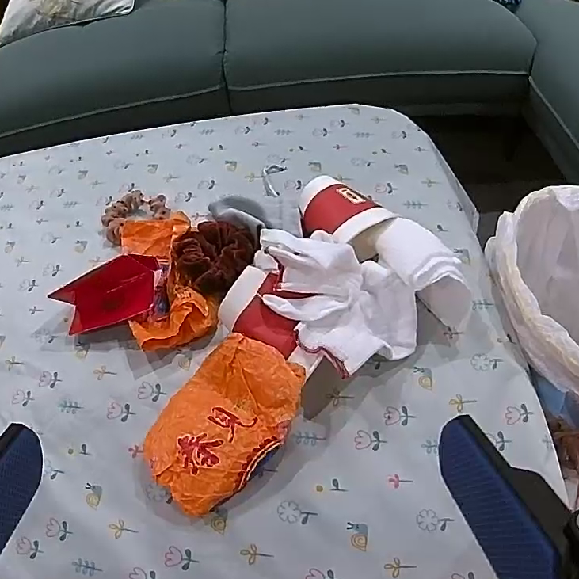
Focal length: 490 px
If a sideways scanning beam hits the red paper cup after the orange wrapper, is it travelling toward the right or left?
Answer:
Right.
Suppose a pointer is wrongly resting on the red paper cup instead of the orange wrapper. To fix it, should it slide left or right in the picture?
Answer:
Left.
